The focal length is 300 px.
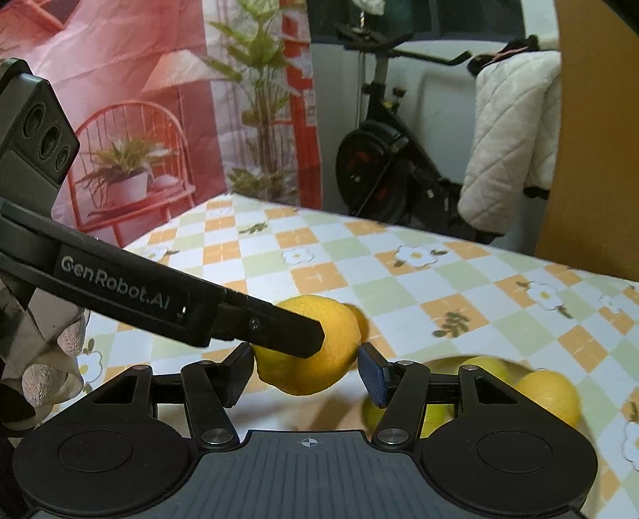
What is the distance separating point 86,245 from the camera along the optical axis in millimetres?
61

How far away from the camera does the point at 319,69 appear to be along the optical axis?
1.231 meters

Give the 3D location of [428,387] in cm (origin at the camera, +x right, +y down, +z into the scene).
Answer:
(3.7, 3.3, 8.3)

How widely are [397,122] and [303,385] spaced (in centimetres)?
116.1

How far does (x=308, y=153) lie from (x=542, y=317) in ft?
3.346

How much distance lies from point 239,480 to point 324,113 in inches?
63.07

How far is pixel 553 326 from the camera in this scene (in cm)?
23.8

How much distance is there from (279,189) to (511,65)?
901 mm

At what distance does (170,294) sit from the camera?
0.075 meters

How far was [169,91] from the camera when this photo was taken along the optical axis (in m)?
0.723

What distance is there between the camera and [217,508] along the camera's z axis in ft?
0.121

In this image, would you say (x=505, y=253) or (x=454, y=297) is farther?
(x=505, y=253)

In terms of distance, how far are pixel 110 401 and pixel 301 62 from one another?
1163 millimetres

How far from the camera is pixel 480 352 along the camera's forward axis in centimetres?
23.4

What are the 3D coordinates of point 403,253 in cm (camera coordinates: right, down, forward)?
(12.8, -3.6, 38.3)

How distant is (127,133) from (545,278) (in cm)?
106.7

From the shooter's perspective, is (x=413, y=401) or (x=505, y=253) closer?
(x=413, y=401)

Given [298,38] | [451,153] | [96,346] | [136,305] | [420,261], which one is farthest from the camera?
[451,153]

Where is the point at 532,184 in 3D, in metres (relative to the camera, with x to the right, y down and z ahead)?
(0.561, -0.238, 0.561)

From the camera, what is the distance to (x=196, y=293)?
0.260 ft

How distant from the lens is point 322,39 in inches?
45.14

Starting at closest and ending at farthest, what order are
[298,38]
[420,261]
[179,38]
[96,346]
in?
[96,346] < [420,261] < [179,38] < [298,38]

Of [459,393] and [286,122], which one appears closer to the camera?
[459,393]
